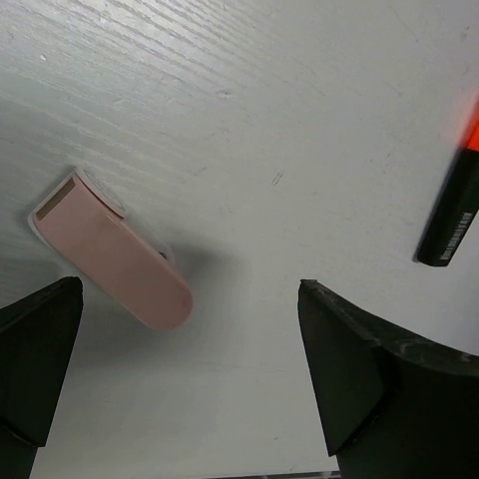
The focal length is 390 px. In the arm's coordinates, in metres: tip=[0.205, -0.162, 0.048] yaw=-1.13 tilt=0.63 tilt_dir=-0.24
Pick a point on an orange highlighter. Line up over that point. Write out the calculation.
Orange highlighter: at (471, 180)
Where the gripper would land: (188, 287)
Offset right in the picture ~ 0.183 m
Offset up in the picture ~ 0.019 m
Picture right, in the arm's axes = (cos(yaw), sin(yaw)) = (cos(-1.13), sin(-1.13)) = (0.427, -0.904)
Picture up, in the arm's axes = (-sin(yaw), cos(yaw)) = (0.904, 0.427)
Move = offset right * picture right + offset up * picture up = 0.183 * (0.427, -0.904) + 0.019 * (0.904, 0.427) = (0.095, -0.157) m
Goal = tip + move = (0.205, -0.162) + (0.095, -0.157) = (0.300, -0.319) m
Length of the move = sqrt(0.095**2 + (-0.157)**2) = 0.184 m
Already lined up (within 0.02 m)? 0.184 >= 0.02, so no
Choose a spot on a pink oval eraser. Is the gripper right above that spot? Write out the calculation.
Pink oval eraser: at (112, 250)
Where the gripper would land: (188, 287)
Offset right in the picture ~ -0.026 m
Offset up in the picture ~ 0.018 m
Picture right, in the arm's axes = (cos(yaw), sin(yaw)) = (cos(-1.13), sin(-1.13)) = (0.427, -0.904)
Picture up, in the arm's axes = (-sin(yaw), cos(yaw)) = (0.904, 0.427)
Move = offset right * picture right + offset up * picture up = -0.026 * (0.427, -0.904) + 0.018 * (0.904, 0.427) = (0.005, 0.031) m
Goal = tip + move = (0.205, -0.162) + (0.005, 0.031) = (0.210, -0.131) m
Length of the move = sqrt(0.005**2 + 0.031**2) = 0.031 m
Lined up (within 0.02 m)? 0.031 >= 0.02, so no
